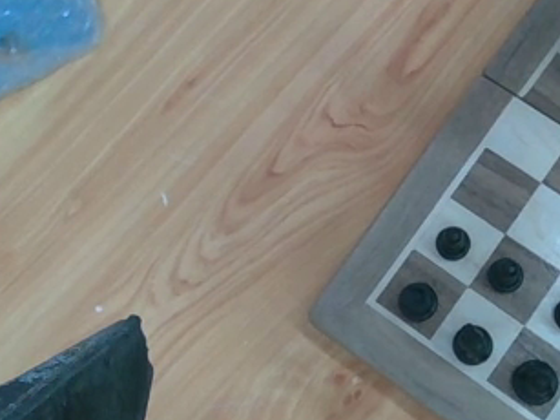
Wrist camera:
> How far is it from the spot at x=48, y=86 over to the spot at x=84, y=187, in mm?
Close to 62 mm.
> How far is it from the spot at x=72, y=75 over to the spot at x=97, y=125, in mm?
Close to 33 mm.
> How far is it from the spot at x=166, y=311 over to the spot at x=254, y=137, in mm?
Close to 99 mm.
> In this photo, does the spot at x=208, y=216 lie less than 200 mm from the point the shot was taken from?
no
